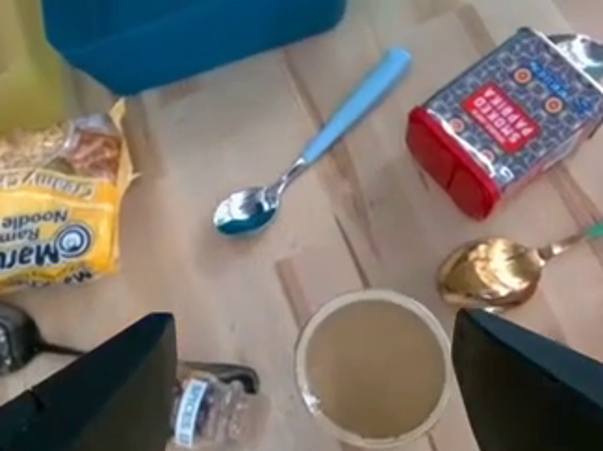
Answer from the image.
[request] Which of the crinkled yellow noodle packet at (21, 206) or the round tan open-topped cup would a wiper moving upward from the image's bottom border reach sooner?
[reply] The round tan open-topped cup
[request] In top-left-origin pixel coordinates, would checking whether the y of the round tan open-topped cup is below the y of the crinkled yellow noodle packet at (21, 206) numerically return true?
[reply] No
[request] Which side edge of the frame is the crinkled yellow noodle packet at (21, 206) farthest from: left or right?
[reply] Right
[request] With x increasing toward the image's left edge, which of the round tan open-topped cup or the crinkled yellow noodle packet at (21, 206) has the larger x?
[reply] The crinkled yellow noodle packet
